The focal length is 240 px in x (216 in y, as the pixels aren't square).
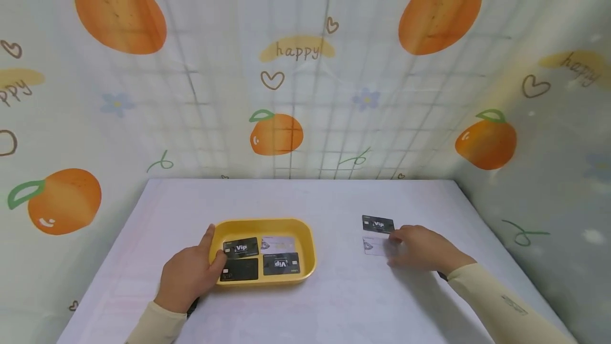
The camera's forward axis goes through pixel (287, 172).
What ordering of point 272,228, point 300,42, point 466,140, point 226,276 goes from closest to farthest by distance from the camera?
point 300,42 → point 226,276 → point 272,228 → point 466,140

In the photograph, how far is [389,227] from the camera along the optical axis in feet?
2.115

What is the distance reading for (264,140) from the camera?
67.8 centimetres

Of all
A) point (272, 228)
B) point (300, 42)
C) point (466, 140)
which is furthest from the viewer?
point (466, 140)

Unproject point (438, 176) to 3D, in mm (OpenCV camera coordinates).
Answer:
(522, 14, 819)

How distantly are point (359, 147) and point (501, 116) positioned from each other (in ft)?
1.203

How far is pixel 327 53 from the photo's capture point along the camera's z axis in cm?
51.1

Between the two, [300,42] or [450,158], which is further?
[450,158]

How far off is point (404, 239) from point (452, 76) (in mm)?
430

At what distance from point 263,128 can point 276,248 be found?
350mm

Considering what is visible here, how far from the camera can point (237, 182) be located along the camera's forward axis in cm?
79.1

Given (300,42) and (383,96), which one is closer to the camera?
(300,42)

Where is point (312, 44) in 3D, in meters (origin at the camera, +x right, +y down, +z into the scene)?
(0.052, -0.296, 0.495)

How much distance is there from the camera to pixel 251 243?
60.1cm

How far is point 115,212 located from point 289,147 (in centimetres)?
55.2

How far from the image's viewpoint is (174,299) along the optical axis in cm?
42.0

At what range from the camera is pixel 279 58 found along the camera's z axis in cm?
51.0

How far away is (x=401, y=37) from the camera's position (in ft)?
1.556

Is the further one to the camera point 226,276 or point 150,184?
point 150,184

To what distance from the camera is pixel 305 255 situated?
1.871 feet

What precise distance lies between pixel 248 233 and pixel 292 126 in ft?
1.114

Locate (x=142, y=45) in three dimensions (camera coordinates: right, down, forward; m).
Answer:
(-0.293, -0.285, 0.477)

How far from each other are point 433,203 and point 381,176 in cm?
18.2
